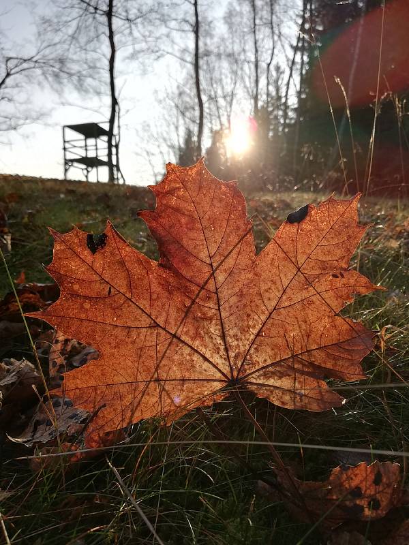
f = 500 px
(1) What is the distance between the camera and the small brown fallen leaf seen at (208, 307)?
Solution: Around 213 mm
